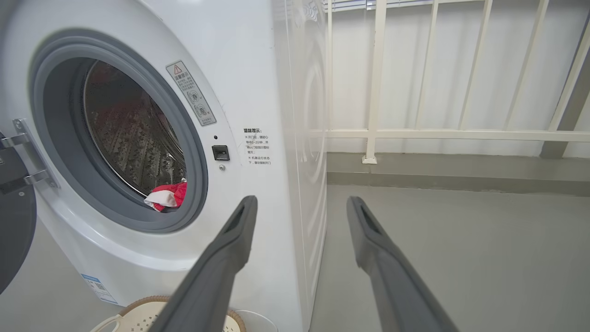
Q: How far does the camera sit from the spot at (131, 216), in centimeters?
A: 44.6 cm
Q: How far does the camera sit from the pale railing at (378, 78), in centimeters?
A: 104.2 cm
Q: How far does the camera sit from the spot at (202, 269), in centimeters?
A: 7.0 cm
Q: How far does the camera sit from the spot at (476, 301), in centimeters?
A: 58.0 cm
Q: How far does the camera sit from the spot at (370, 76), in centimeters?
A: 114.3 cm
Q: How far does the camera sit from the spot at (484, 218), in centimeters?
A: 87.1 cm
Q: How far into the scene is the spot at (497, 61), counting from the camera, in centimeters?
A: 97.2 cm
